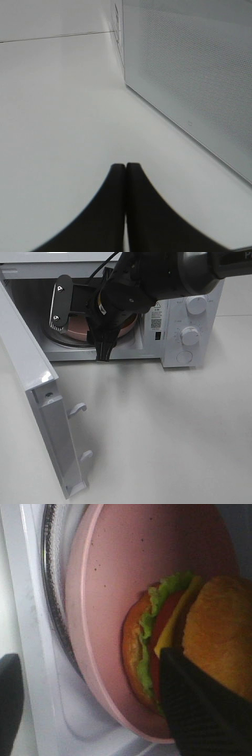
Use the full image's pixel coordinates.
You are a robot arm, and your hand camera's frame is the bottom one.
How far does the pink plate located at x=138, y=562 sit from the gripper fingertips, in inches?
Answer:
6.8 inches
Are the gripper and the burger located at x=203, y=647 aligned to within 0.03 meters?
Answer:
no
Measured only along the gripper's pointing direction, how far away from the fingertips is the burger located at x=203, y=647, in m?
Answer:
0.079 meters
